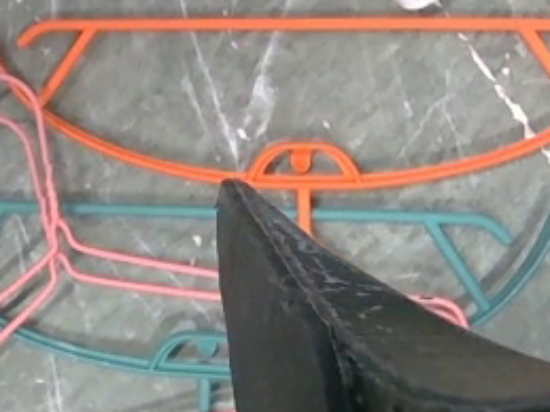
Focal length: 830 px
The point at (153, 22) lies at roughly 47 centimeters from the camera.
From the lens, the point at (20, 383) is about 50 centimeters away.
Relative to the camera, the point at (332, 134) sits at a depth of 50 centimeters.
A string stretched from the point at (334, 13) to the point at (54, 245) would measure 21 centimeters.
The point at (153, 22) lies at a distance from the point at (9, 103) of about 10 centimeters.
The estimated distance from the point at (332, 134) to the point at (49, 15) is 18 centimeters.
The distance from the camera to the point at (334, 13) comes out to 49 centimeters.
